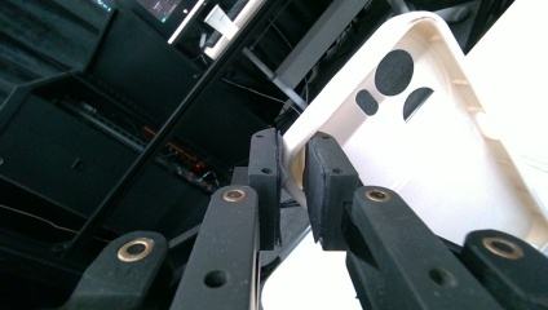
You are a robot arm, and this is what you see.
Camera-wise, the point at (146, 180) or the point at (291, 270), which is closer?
The point at (291, 270).
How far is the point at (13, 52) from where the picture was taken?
About 1380 millimeters.
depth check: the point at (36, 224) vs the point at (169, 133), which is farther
The point at (36, 224).
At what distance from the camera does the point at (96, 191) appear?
About 1099 millimeters.
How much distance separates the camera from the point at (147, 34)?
About 1178 millimeters.
